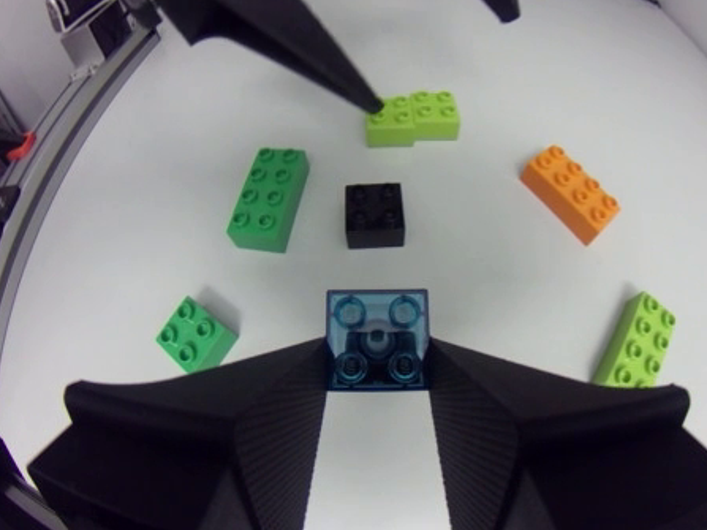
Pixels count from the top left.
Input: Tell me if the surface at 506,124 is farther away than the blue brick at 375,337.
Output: Yes.
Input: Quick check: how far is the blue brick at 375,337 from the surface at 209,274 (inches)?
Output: About 5.4 in.
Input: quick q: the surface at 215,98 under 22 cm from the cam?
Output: No.
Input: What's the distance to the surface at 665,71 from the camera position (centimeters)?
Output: About 27.8 cm.
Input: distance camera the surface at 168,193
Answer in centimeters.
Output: About 23.5 cm.
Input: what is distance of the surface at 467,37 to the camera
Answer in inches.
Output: About 11.6 in.
